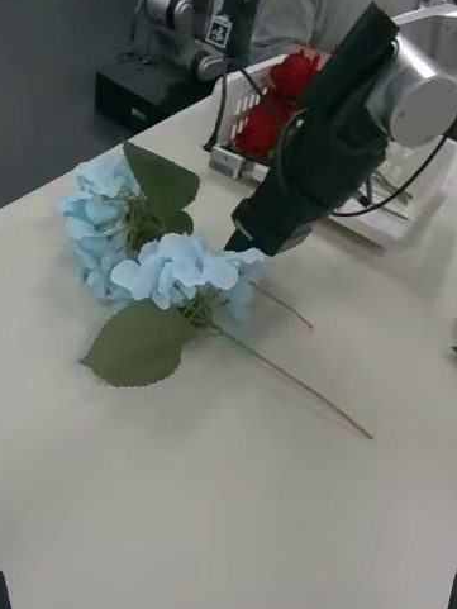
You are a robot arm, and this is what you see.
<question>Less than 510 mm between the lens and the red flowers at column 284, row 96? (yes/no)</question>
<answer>no</answer>
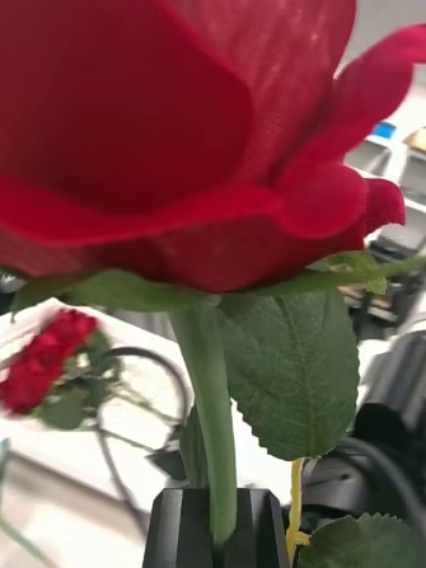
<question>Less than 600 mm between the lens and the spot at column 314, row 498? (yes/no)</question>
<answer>yes</answer>
